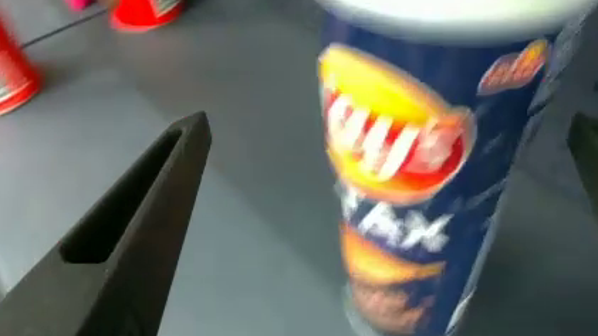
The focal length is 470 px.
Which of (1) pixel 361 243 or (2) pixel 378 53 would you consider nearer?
(2) pixel 378 53

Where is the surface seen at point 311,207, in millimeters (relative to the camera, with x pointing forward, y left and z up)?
(303, -9, -26)

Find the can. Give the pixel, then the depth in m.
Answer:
(431, 173), 0.118 m

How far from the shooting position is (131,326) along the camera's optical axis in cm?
8.6

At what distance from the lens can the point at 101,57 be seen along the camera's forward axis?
415mm

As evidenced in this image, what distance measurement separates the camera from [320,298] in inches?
10.41

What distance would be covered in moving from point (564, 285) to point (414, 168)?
0.194 meters

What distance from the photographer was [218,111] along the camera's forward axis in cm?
36.5

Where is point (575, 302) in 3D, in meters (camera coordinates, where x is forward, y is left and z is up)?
(0.246, -0.153, -0.075)

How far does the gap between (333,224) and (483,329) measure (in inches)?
4.13

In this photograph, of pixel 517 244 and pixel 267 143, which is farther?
pixel 267 143

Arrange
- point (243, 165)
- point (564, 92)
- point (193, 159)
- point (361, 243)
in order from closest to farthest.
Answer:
point (193, 159) < point (361, 243) < point (564, 92) < point (243, 165)

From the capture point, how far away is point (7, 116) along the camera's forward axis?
37.8 cm

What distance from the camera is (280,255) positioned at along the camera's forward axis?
0.283 meters

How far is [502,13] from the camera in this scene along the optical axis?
0.256 feet

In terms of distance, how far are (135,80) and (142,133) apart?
6.4 cm

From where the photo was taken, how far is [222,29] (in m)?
0.432

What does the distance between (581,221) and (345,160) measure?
220 millimetres
